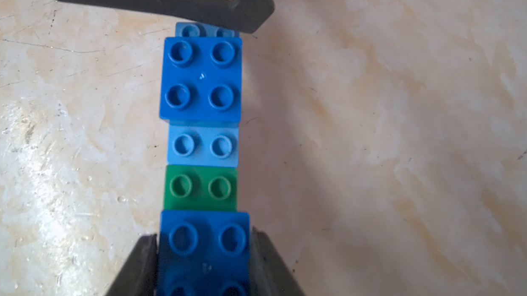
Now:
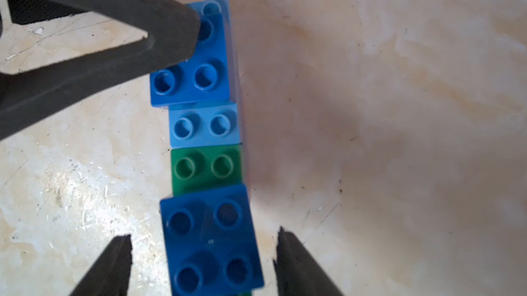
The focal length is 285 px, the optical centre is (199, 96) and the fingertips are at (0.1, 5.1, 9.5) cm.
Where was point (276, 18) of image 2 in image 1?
[304, 86]
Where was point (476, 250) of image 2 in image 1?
out of view
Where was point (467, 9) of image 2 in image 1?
[466, 170]
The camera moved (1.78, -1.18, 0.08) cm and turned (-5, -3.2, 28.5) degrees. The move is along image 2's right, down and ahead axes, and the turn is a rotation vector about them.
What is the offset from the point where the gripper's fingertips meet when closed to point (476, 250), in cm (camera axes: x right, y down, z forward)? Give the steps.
In image 1: out of view, so can't triangulate
Estimated depth ≈ 16.4 cm
Right of the camera ≈ 16.0 cm
Down from the camera ≈ 8.4 cm
Offset = (right, down, depth) − fingertips = (16.0, 8.4, 16.4) − (0.1, 5.1, 9.5) = (15.9, 3.3, 6.9) cm
If I closed now, would that point be between the fingertips? no
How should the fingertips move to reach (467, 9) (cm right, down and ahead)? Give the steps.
In image 1: (466, 170)
Lens distortion: small
Corrected for the turn = (466, 170) rotated by (5, 3.2, -28.5) degrees = (495, 1)
Parallax in x = 495 − 467 = 28 px
Pixels from centre = 495 − 199 = 296 px
Depth = (focal length × move right − pixels from centre × move ahead) ÷ parallax = (285 × 1.78 − 296 × 0.08) ÷ 28 = (507.3 − 23.68) ÷ 28 = 483.62 ÷ 28 = 17.3 cm
Right of the camera ≈ 16.3 cm
Down from the camera ≈ -4.9 cm
Offset = (right, down, depth) − fingertips = (16.3, -4.9, 17.3) − (0.1, 5.1, 9.5) = (16.2, -10.0, 7.8) cm
If I closed now, would that point be between the fingertips? no
